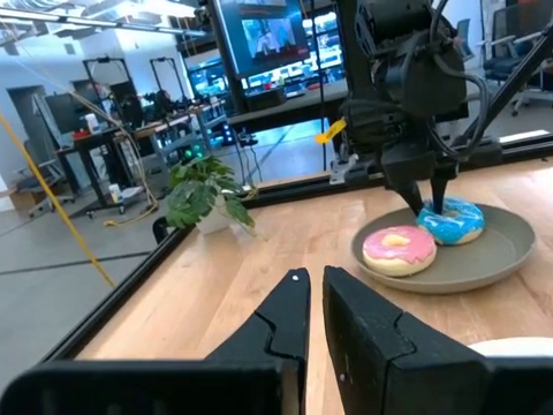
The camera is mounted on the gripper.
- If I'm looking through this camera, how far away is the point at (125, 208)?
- 413 centimetres
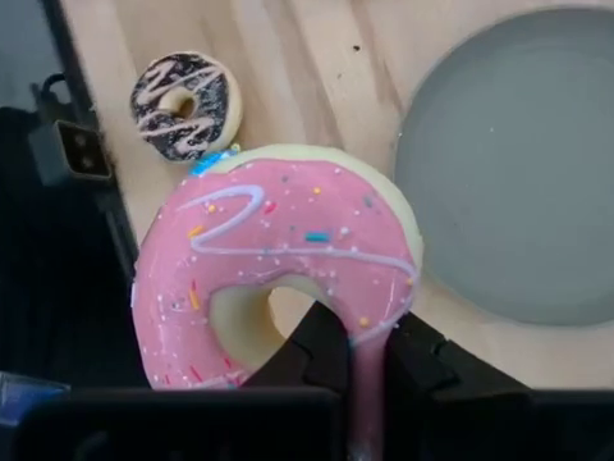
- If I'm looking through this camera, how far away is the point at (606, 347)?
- 27 centimetres
